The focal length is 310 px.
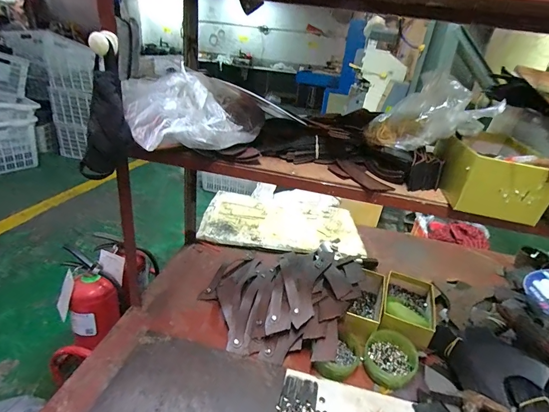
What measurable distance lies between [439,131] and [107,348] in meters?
0.725

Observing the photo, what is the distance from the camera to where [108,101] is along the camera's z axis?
1.551 ft

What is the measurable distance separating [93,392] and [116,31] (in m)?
0.596

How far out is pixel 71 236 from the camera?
169.7 centimetres

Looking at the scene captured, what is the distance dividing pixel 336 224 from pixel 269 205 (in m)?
0.267

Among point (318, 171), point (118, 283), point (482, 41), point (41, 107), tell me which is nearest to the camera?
point (318, 171)

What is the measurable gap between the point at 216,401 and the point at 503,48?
2248mm

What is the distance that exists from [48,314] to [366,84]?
2658 millimetres

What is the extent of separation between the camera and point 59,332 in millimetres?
1076

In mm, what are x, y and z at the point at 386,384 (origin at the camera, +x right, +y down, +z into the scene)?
(225, 357, 617)

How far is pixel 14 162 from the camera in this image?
2113mm

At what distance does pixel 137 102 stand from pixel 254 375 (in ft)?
1.720

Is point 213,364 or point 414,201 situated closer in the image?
point 414,201

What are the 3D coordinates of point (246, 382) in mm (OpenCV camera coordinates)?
(-51, 321, 561)

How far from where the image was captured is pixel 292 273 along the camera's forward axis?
71.9cm

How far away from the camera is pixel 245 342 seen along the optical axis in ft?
2.160

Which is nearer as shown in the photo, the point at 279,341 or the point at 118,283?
the point at 279,341

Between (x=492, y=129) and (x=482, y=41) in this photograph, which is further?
(x=482, y=41)

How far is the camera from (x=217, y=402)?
1.726 feet

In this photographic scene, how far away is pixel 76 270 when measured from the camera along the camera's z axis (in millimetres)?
843

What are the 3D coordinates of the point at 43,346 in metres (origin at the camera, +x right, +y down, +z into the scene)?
(-0.774, 0.472, 1.036)

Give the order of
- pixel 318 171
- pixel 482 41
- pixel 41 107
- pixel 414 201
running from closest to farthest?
pixel 414 201 → pixel 318 171 → pixel 482 41 → pixel 41 107

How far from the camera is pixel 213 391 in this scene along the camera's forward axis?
0.541m
